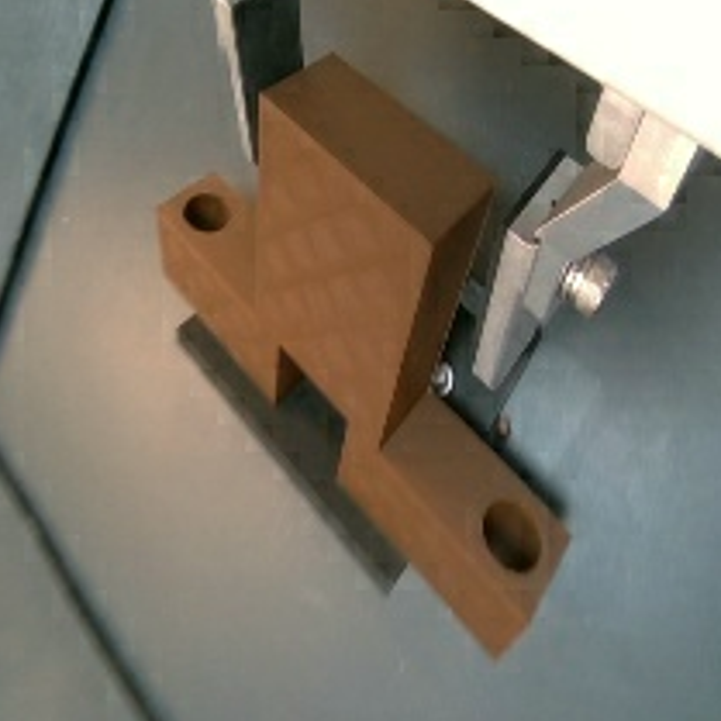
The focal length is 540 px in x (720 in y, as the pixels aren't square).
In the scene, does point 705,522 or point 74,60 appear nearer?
point 705,522

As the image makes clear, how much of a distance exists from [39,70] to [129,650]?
0.245 meters

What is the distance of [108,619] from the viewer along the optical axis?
0.296 m

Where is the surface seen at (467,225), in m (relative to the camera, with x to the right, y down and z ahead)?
(0.028, -0.026, 0.140)

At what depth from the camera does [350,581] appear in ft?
0.782

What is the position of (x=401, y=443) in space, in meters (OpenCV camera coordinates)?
(0.014, 0.021, 0.183)

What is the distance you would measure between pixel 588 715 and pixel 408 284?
0.148 meters

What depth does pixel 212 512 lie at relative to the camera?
10.53 inches

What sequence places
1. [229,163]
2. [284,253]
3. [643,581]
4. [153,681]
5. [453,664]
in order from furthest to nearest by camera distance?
[153,681], [229,163], [453,664], [643,581], [284,253]

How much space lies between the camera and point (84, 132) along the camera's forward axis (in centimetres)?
30.1

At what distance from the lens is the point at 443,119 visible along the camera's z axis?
0.721 ft

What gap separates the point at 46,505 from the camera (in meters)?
0.315

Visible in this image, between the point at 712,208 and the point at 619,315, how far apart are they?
3.9 centimetres

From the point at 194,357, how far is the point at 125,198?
0.355 feet

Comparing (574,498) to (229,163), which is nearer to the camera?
(574,498)

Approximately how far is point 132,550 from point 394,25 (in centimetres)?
23.8

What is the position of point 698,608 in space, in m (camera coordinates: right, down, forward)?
(0.115, 0.064, 0.187)

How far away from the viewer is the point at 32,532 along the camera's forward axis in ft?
1.020

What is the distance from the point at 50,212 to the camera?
12.32 inches

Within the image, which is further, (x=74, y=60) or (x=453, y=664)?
(x=74, y=60)

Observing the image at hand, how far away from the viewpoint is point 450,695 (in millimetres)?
222

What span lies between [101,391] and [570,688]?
0.254 m

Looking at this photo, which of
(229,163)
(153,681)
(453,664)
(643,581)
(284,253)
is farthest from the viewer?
(153,681)
